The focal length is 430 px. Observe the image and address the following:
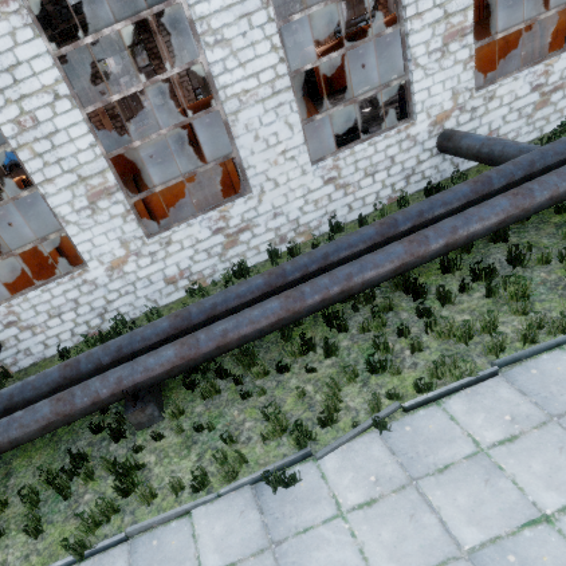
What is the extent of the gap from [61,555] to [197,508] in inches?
90.6

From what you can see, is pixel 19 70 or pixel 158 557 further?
pixel 19 70

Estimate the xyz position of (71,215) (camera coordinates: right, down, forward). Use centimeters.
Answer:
(-496, -153, 990)

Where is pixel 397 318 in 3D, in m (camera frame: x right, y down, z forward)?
(2.12, 0.73, 8.29)

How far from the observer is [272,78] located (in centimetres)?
1026

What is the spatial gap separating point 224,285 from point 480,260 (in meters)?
5.57

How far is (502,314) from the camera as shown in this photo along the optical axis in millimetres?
7626

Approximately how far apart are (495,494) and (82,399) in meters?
6.33

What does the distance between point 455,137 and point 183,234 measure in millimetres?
7150

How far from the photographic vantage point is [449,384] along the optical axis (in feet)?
21.7

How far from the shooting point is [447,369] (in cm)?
651

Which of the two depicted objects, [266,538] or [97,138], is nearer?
[266,538]

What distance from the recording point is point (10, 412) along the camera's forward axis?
7662mm

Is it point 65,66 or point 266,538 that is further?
point 65,66

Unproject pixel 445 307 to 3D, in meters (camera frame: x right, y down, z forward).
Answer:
(2.94, 0.52, 8.17)

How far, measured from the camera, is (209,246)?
11304mm

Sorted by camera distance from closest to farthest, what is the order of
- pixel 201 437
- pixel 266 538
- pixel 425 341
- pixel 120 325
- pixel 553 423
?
1. pixel 266 538
2. pixel 553 423
3. pixel 201 437
4. pixel 425 341
5. pixel 120 325

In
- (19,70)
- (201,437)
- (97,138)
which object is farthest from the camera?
(97,138)

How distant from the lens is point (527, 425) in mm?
5727

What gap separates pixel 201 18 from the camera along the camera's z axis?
9350mm

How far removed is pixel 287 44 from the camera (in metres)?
45.8

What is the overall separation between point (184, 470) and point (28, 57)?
8370 mm

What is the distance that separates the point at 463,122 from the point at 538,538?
10.4 metres
